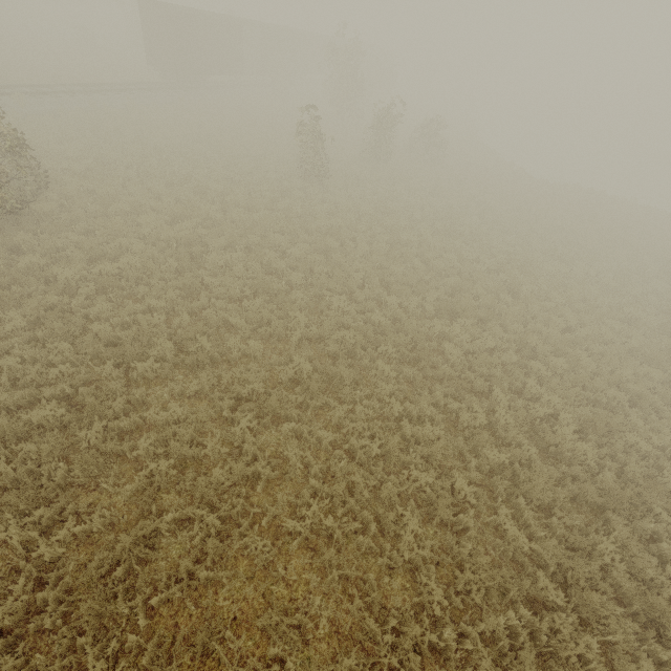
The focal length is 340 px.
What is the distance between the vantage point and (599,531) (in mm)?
7062

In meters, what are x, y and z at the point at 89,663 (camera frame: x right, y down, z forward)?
(-3.11, 4.14, 4.24)

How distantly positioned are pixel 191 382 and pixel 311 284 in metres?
5.47

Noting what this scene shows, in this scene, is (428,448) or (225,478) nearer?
(225,478)

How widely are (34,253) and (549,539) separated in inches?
589

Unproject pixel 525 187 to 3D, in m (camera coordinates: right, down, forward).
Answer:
(14.79, -11.53, 26.08)

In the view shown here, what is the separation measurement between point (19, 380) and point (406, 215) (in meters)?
16.3

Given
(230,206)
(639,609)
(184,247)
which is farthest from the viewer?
(230,206)

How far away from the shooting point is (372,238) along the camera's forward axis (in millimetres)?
14672

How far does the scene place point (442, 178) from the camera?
24.3 meters

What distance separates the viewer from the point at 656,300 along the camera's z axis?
15.0 metres

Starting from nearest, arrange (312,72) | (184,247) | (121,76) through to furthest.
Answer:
(184,247) < (121,76) < (312,72)

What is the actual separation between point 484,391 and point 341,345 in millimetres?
4284

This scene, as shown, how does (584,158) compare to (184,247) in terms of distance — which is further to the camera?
(584,158)

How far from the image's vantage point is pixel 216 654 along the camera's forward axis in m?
4.73

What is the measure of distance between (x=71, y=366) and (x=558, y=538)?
36.2 feet

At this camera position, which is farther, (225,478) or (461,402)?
(461,402)

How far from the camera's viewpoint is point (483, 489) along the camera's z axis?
24.0 ft

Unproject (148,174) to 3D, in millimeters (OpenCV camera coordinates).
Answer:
(-8376, -7203, 15016)

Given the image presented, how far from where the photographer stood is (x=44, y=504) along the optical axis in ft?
18.5

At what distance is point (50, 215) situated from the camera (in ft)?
37.8

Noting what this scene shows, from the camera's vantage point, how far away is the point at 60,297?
8.93 meters

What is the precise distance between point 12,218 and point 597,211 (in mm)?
33790
